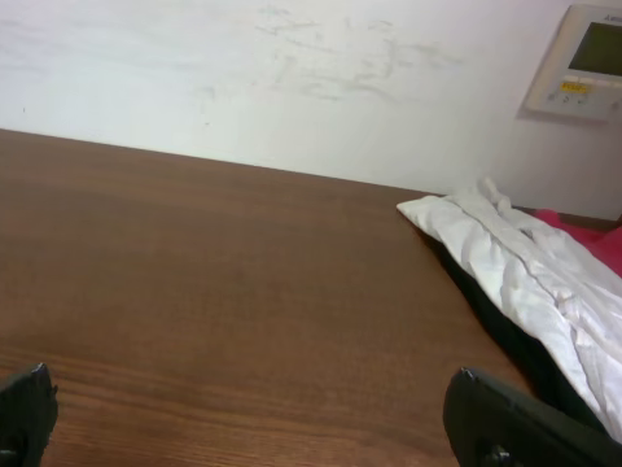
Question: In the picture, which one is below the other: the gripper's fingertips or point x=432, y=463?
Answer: point x=432, y=463

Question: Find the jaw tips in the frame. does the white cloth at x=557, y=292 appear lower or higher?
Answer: higher

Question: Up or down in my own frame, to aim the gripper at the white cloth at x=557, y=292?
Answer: down

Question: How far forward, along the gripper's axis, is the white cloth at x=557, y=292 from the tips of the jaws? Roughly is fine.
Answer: 25 centimetres

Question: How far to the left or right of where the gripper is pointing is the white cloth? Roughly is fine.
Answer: right by 27 centimetres

